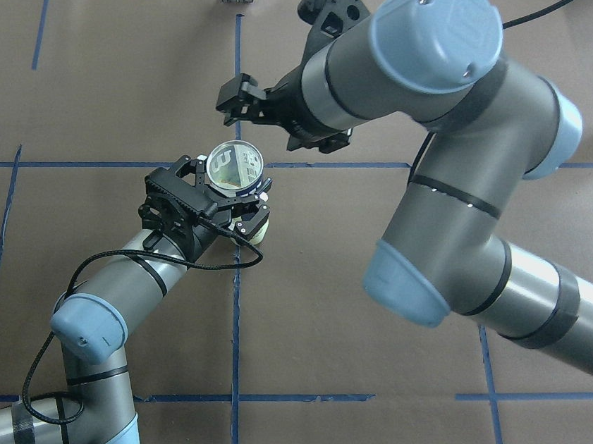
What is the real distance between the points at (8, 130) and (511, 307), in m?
0.875
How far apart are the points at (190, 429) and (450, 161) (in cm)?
56.0
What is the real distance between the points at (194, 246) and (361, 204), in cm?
39.2
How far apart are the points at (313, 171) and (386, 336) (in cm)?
31.1
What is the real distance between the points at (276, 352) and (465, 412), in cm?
29.9
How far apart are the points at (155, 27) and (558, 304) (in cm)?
88.6
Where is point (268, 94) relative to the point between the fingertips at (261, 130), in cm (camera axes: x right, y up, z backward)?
0.5, 1.7, 10.5
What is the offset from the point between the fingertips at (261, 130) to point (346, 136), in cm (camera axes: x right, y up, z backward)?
9.2, -2.1, 7.4
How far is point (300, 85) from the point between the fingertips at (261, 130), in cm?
16.4
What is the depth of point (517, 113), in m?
0.362
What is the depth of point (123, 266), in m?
0.545
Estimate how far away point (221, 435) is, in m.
0.736
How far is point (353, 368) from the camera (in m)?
0.773
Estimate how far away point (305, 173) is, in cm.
89.3
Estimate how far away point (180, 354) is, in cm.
77.9
